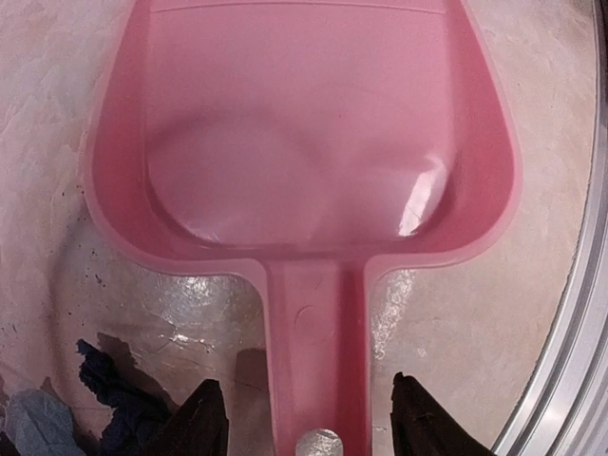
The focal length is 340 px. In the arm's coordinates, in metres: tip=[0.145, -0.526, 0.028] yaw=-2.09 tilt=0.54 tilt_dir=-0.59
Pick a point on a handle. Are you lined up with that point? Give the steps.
Handle: at (317, 332)
Where the gripper would land: (309, 394)
Gap right in the image ~ 0.002 m
Gap up in the image ~ 0.023 m
Image right, in the arm's axes = (cos(yaw), sin(yaw)) = (cos(-2.09), sin(-2.09)) = (-0.496, -0.868)
Image up, in the arm's axes = (-sin(yaw), cos(yaw)) = (0.868, -0.496)
Move = gap right * image right + gap up * image up = 0.002 * (-0.496, -0.868) + 0.023 * (0.868, -0.496) = (0.019, -0.013) m
New position = tip + move = (0.145, -0.526) + (0.019, -0.013) = (0.164, -0.539) m
Length of the move = sqrt(0.019**2 + (-0.013)**2) = 0.023 m
Lined up (within 0.02 m)? 0.023 >= 0.02, so no
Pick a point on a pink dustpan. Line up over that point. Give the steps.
Pink dustpan: at (307, 149)
Where the gripper would land: (309, 394)
Gap right in the image ~ 0.002 m
Gap up in the image ~ 0.081 m
Image right, in the arm's axes = (cos(yaw), sin(yaw)) = (cos(-2.09), sin(-2.09)) = (-0.496, -0.868)
Image up, in the arm's axes = (-sin(yaw), cos(yaw)) = (0.868, -0.496)
Move = gap right * image right + gap up * image up = 0.002 * (-0.496, -0.868) + 0.081 * (0.868, -0.496) = (0.069, -0.042) m
New position = tip + move = (0.145, -0.526) + (0.069, -0.042) = (0.214, -0.568) m
Length of the move = sqrt(0.069**2 + (-0.042)**2) = 0.081 m
Lined up before moving (within 0.02 m)? 0.081 >= 0.02, so no
